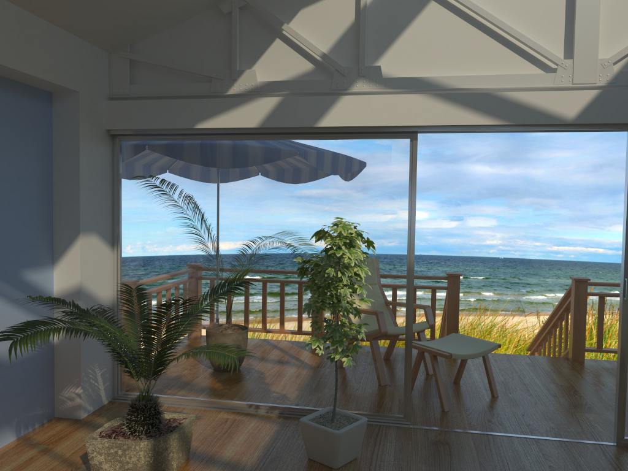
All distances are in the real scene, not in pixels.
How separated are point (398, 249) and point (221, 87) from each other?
5.43ft

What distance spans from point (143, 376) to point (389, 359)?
5.37 ft

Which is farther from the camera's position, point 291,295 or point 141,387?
point 141,387

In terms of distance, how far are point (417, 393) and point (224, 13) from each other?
10.5 feet

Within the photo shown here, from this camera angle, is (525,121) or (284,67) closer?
(525,121)

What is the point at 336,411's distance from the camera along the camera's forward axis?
10.9ft

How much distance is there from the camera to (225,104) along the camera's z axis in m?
3.72

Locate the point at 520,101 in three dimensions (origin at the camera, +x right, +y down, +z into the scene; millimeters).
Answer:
(1279, -830, 3370)

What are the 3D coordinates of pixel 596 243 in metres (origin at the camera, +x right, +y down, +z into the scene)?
(4.83, 0.14, 9.30)

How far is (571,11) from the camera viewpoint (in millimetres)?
3387

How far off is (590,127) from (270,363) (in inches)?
102

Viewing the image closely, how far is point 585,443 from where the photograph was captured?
344 centimetres

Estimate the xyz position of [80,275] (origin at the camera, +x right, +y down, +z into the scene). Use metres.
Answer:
(-1.57, 0.27, 3.65)

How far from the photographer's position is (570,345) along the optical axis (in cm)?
540

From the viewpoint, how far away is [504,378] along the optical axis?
475 centimetres

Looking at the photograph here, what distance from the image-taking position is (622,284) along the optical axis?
3.37 metres

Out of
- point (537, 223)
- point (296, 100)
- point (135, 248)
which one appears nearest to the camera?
point (296, 100)

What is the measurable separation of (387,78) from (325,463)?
2.41 metres

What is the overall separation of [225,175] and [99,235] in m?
0.99

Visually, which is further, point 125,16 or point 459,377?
point 459,377

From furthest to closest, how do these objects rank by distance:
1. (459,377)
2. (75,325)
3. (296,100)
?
(459,377), (296,100), (75,325)

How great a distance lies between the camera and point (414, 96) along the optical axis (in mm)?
3486

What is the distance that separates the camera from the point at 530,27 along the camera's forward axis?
3.43m
